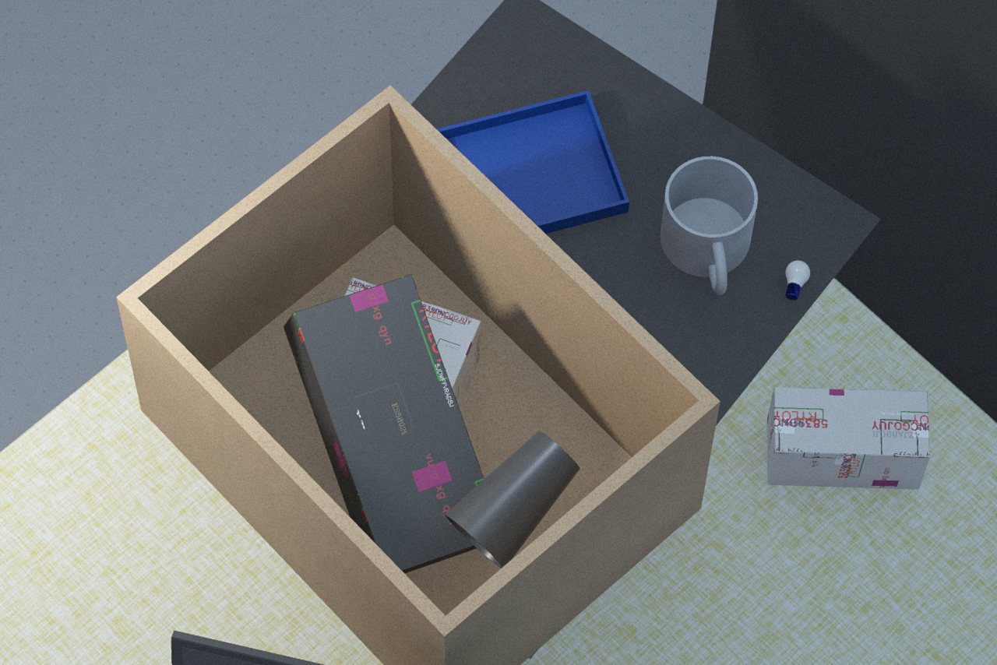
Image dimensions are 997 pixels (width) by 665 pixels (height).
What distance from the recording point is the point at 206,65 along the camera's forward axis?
11.957 feet

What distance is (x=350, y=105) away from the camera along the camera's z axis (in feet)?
11.88

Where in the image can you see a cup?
[514, 498]

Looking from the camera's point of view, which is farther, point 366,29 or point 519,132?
point 366,29

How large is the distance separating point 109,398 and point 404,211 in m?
0.31

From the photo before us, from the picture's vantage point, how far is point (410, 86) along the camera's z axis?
3.63 meters

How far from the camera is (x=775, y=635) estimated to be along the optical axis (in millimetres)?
2652

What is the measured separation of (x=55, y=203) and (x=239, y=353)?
0.86m

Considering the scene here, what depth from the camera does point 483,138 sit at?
2862mm

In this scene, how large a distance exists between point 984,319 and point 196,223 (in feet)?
2.98

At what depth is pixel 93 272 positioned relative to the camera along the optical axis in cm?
352.1

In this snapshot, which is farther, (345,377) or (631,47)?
(631,47)

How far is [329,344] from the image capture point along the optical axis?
2611 mm

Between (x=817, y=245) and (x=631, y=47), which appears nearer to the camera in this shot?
(x=817, y=245)

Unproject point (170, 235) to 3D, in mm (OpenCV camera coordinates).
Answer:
(-374, -111, 3543)

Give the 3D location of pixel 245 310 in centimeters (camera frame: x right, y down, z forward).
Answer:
(-22.1, -1.9, 271.7)

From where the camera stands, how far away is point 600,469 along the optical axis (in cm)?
271.5

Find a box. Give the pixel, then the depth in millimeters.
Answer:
[847,438], 2657 millimeters

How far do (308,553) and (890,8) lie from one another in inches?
33.07
